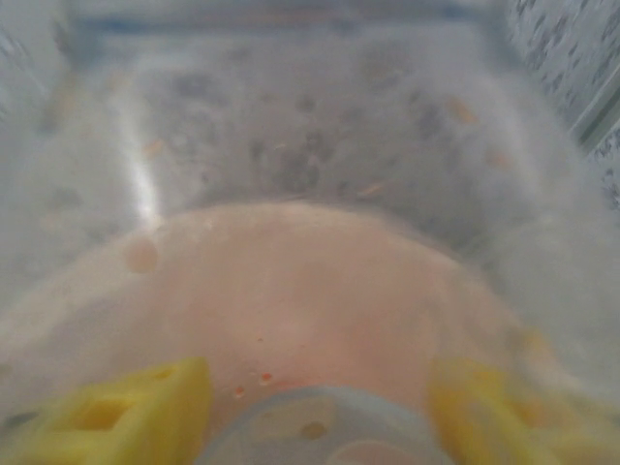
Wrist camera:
(1) In terms of distance to the camera, which is greater: pixel (511, 449) or pixel (580, 34)? Return JSON.
Solution: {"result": "pixel (580, 34)"}
(2) How far does the camera sit from pixel (460, 418) in cm? Roughly is fine. Return JSON.
Solution: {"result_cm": 8}
(3) Need depth of pixel (483, 398) from the camera. In cm, please. Roughly is fine. Return JSON.
Solution: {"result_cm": 7}
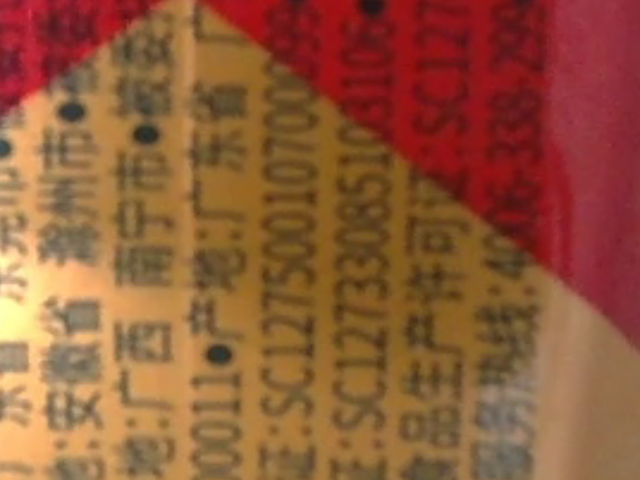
(4) How far does the camera sit from pixel (94, 471) in cm? Roughly is fine. Return JSON.
Solution: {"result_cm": 5}
(5) Need depth of pixel (345, 383) from the camera. In cm, please. Roughly is fine. Return JSON.
Solution: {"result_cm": 6}
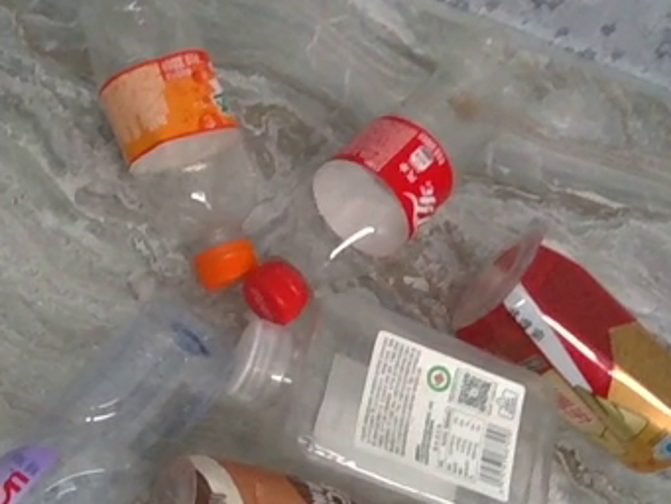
(6) How far does the camera sit from pixel (473, 367) in cm? Roughly is fine. Return JSON.
Solution: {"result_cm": 38}
(7) Need depth of pixel (239, 382) from the camera. In cm, please. Roughly is fine. Return JSON.
Solution: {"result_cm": 35}
